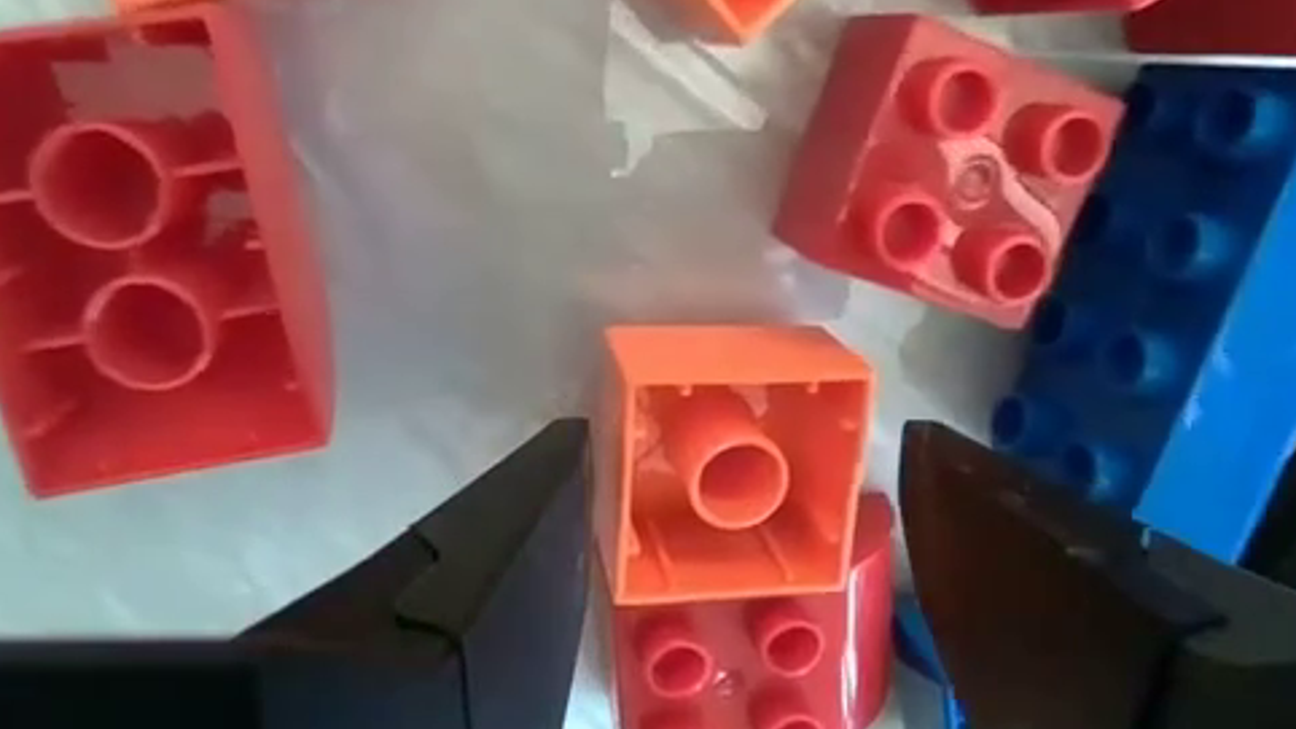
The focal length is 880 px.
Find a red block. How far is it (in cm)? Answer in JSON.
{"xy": [740, 644], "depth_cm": 12.2}
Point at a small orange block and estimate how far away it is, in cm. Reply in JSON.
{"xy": [730, 464], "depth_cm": 11.2}
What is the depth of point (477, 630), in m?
0.064
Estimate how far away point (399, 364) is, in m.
0.121
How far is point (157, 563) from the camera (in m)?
0.123
